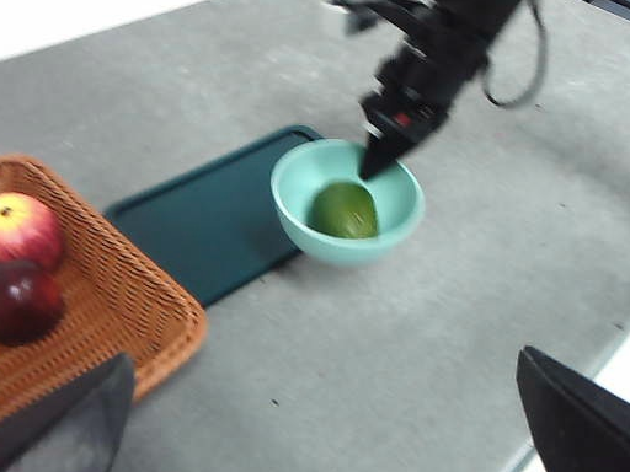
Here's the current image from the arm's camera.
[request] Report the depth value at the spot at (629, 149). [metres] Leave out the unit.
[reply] 0.698
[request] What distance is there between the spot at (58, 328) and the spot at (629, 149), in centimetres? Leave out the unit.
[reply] 67.5
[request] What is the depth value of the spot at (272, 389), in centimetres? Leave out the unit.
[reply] 45.1
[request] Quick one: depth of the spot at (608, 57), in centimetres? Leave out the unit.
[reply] 85.7
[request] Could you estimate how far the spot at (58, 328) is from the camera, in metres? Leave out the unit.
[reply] 0.468
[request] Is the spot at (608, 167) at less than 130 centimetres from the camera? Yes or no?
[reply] yes
